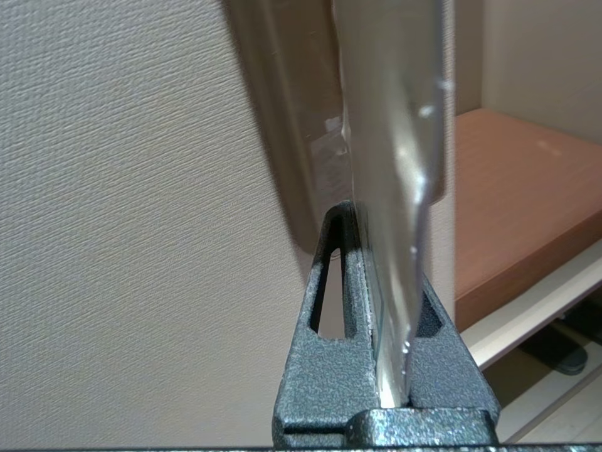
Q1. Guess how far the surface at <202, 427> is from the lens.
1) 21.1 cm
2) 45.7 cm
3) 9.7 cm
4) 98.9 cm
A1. 1)

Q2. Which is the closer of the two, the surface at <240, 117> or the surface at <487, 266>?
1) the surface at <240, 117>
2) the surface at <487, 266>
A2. 1)

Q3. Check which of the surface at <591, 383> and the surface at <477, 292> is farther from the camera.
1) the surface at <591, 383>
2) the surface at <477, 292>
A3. 1)

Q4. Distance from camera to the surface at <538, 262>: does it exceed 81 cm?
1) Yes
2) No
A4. 2)

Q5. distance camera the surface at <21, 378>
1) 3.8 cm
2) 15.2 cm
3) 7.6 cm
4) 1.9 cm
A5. 2)

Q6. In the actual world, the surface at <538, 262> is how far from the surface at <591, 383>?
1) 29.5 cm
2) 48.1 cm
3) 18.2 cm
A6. 2)

